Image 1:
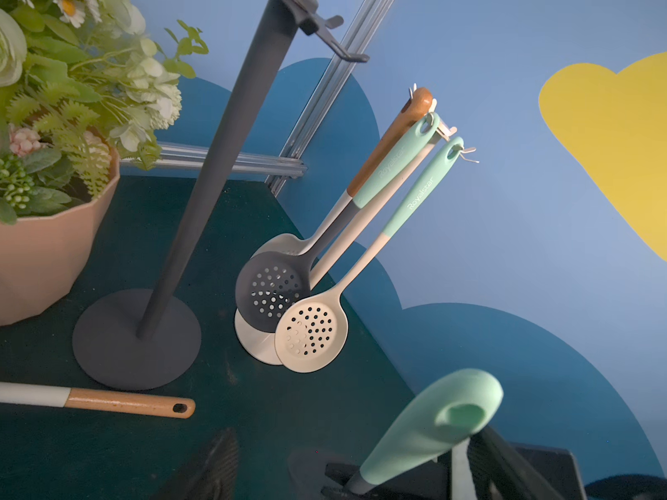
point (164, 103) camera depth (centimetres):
27.2
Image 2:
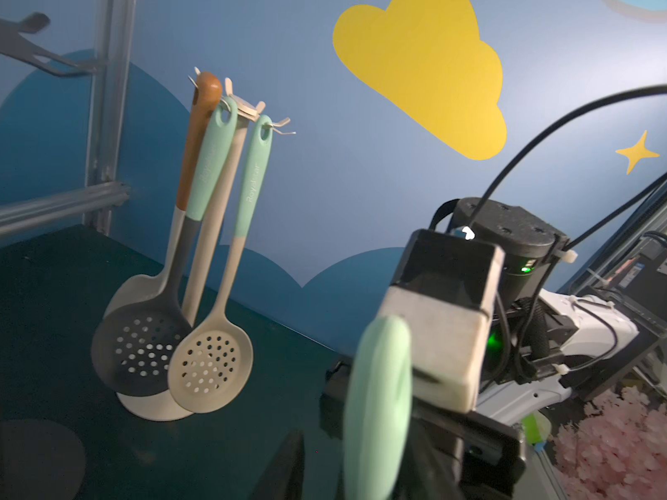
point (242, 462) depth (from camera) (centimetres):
39.7
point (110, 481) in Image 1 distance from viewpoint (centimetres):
28.4
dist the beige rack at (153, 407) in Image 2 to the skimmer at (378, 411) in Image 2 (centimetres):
45.2
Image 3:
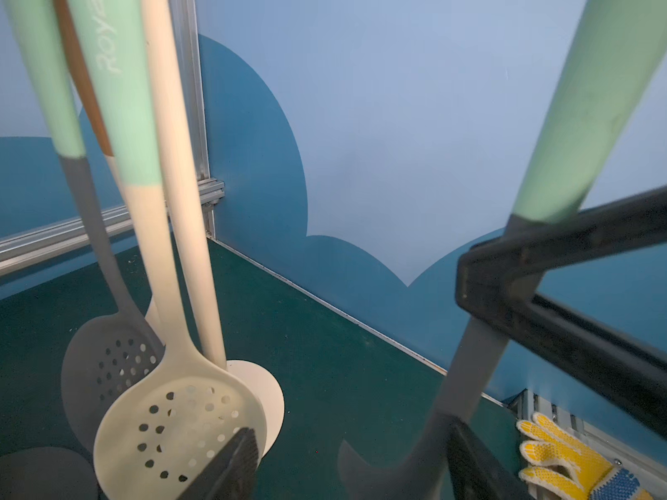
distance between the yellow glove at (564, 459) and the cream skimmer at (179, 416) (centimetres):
47.1
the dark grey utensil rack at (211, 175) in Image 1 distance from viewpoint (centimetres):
22.5
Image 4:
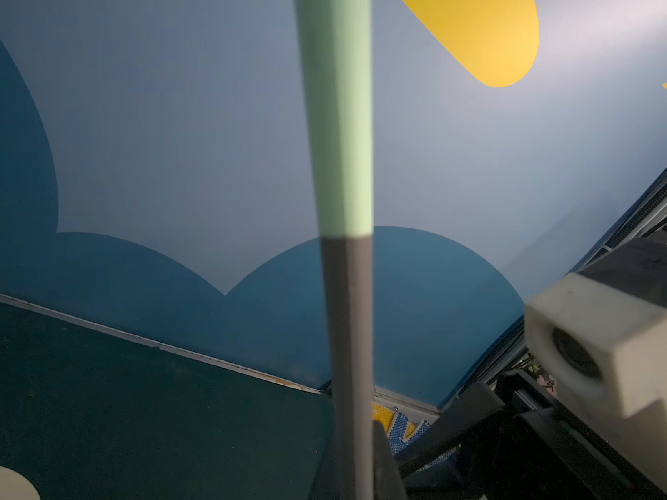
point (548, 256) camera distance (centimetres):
48.6
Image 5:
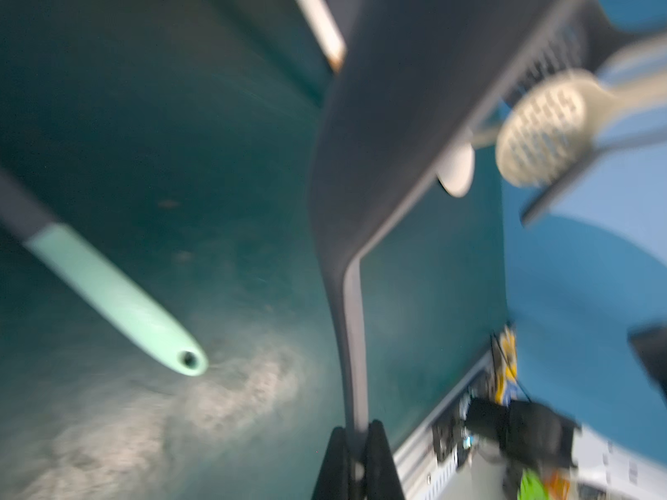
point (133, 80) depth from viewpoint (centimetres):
17.4
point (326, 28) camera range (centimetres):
21.9
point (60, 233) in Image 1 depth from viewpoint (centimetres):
25.0
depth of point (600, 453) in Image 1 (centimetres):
47.3
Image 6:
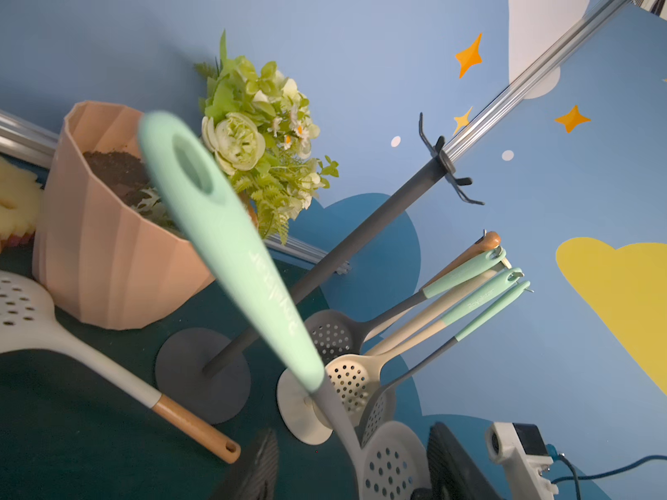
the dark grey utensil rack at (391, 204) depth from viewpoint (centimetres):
27.4
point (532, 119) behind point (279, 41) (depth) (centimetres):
22.2
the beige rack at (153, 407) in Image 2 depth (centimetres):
39.6
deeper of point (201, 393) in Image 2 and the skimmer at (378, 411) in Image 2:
point (201, 393) in Image 2
